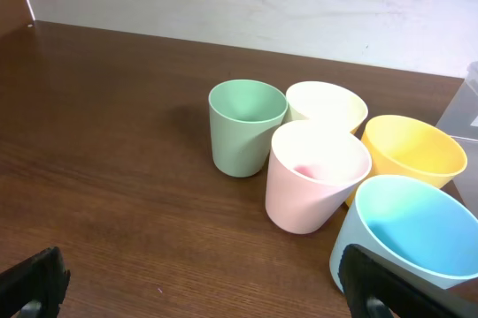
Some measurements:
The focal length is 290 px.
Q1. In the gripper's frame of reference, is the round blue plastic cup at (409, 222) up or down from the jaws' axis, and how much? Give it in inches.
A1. 2.7 down

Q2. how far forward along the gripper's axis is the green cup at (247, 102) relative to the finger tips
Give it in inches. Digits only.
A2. 9.3

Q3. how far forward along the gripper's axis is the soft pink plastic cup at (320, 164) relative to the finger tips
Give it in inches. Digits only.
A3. 6.7

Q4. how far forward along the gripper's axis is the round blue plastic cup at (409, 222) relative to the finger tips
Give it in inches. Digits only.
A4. 4.2

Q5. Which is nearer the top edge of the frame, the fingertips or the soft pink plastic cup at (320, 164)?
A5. the soft pink plastic cup at (320, 164)

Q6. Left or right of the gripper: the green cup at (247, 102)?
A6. right

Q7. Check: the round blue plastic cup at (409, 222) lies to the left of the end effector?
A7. no

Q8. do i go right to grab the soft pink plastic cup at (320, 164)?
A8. yes

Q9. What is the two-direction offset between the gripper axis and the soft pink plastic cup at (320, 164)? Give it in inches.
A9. 4.3 right, 2.0 down

